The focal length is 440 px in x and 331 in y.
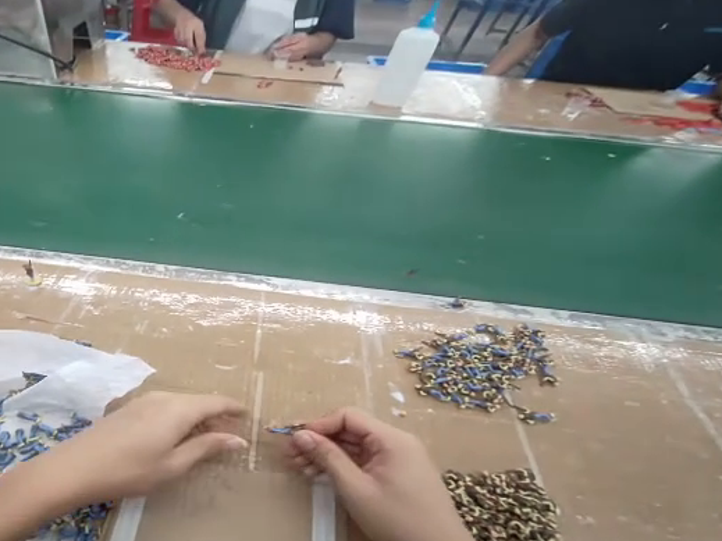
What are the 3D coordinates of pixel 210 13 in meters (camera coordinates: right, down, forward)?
(-0.377, -0.859, 1.142)

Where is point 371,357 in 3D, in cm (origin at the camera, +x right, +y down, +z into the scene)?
(0.8, 11.0, 43.9)

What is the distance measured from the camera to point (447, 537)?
0.251 metres

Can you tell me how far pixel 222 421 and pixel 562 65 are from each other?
1.743 meters

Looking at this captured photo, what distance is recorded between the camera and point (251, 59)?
107.0 cm

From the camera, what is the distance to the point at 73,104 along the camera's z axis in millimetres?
853

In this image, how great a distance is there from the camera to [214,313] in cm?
42.0

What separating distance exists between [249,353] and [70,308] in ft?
0.606

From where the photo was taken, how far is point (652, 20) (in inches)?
54.80

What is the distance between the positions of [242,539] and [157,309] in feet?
0.855

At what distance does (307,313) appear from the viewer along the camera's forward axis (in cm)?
46.1

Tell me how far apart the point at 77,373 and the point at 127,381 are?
0.146 feet

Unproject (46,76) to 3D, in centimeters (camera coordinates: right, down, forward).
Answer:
(-60.2, -52.0, 77.1)

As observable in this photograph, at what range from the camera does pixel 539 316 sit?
1.872 feet

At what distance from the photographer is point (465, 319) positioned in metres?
0.522

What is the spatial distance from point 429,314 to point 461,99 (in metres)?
0.849

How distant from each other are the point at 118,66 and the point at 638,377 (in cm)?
284.7

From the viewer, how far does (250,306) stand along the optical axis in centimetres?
44.3
